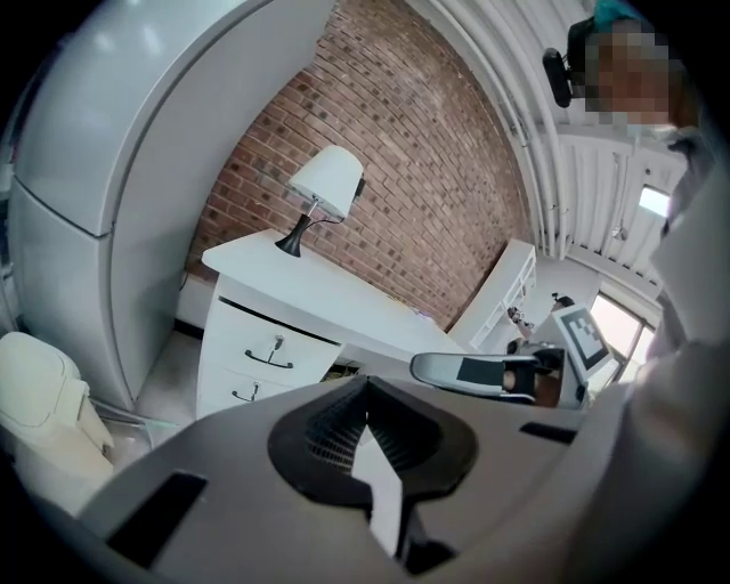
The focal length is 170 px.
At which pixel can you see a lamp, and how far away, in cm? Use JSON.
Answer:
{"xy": [325, 188], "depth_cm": 43.2}

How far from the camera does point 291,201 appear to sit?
0.727 meters

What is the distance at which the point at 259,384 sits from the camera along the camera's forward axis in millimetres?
396

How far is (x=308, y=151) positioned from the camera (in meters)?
0.649

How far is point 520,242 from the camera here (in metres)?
1.413

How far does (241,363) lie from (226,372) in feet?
0.219

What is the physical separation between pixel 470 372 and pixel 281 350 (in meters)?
0.378

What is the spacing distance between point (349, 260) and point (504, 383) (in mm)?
935

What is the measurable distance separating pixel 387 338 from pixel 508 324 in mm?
2663

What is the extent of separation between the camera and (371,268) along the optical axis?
1068 millimetres

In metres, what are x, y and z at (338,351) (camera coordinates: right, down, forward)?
(-0.068, 0.157, 0.430)

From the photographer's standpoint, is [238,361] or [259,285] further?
[238,361]

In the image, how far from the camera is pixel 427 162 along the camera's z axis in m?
0.880

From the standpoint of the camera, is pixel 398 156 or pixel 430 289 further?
pixel 430 289

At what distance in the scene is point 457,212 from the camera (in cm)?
113.8

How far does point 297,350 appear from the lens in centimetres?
38.2

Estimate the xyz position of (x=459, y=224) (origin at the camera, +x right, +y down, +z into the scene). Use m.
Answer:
(0.733, -0.524, 1.191)

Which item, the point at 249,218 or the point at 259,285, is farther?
the point at 249,218
